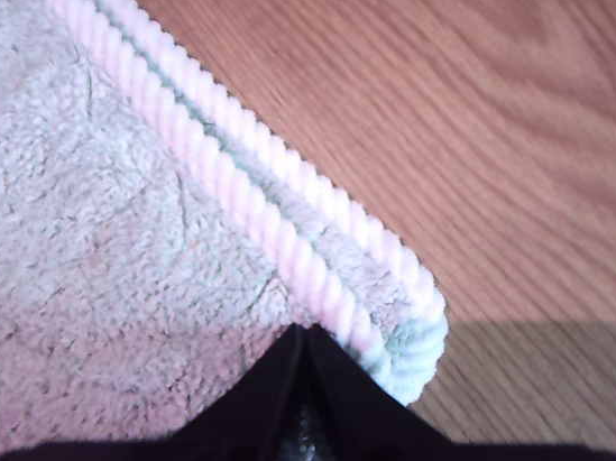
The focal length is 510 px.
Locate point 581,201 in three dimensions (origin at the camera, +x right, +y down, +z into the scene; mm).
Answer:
(73, -8, 137)

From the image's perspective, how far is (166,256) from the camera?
13.3cm

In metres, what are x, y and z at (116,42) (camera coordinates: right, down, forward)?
(-0.056, -0.055, 0.148)

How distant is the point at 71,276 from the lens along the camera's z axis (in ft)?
0.440

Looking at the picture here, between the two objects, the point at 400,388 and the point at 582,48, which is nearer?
the point at 400,388

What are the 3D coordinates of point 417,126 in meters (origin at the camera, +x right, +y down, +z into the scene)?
(0.031, -0.030, 0.146)

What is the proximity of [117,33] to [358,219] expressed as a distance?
0.293 feet

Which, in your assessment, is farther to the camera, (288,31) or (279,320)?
(288,31)

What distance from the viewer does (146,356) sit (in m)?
0.129

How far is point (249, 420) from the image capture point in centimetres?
8.4

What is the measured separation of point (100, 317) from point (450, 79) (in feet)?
0.384

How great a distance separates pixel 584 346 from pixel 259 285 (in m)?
0.083

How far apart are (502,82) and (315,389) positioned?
100 millimetres

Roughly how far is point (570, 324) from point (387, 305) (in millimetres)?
47

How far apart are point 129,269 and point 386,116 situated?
8.3cm

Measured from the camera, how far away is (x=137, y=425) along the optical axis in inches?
4.95

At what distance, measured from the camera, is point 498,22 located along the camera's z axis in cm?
15.1

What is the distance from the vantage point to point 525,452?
0.184ft

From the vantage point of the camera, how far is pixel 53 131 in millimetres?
141

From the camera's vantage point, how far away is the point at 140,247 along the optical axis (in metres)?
0.134

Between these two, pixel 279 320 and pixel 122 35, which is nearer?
pixel 279 320
